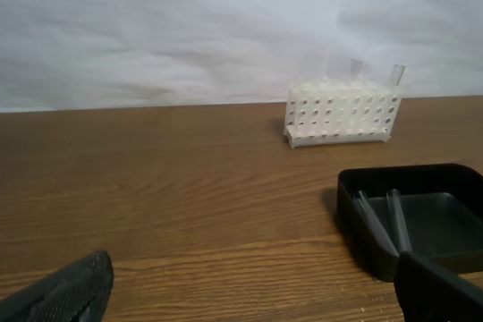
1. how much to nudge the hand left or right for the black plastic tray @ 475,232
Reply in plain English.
The left/right displacement of the black plastic tray @ 475,232 relative to the tool tip is 25.3 cm right.
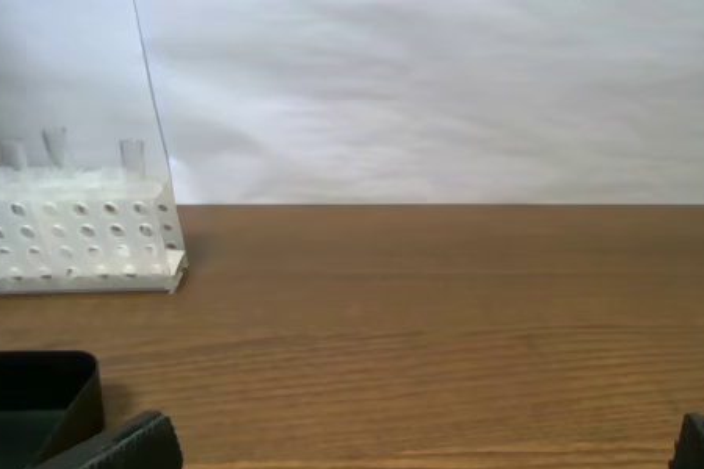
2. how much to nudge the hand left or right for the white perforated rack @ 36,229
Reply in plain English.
The left/right displacement of the white perforated rack @ 36,229 relative to the tool tip is 33.2 cm left.
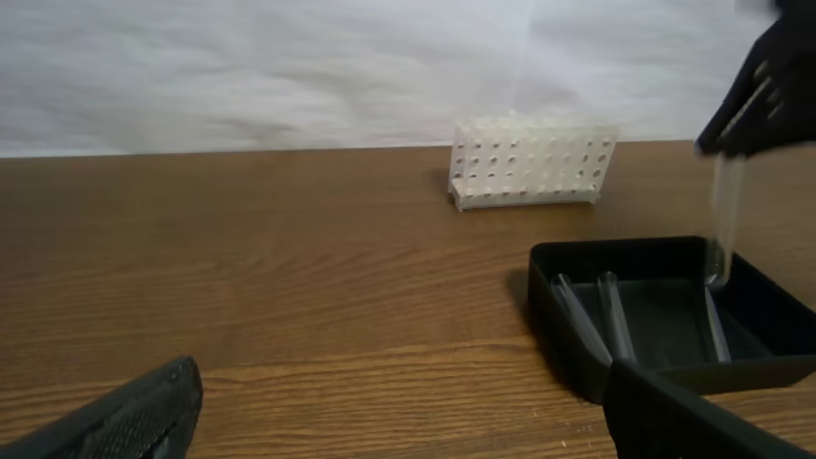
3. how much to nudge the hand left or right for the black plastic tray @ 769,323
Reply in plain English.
The left/right displacement of the black plastic tray @ 769,323 relative to the tool tip is 28.1 cm right.
